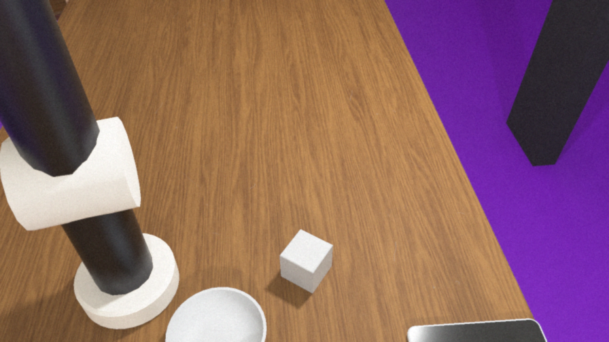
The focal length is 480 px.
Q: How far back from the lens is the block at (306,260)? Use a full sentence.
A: From the viewpoint of this photo, the block at (306,260) is 534 millimeters away.
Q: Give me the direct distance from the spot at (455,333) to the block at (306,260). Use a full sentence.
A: Going straight from the spot at (455,333) to the block at (306,260) covers 176 millimeters.
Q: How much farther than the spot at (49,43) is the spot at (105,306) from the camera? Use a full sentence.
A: The distance from the camera to the spot at (105,306) minus the distance to the spot at (49,43) comes out to 177 millimeters.
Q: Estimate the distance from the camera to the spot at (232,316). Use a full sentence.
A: The estimated depth of the spot at (232,316) from the camera is 530 millimeters.
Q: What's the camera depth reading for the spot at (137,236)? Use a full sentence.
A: The spot at (137,236) appears at a camera distance of 491 millimeters.
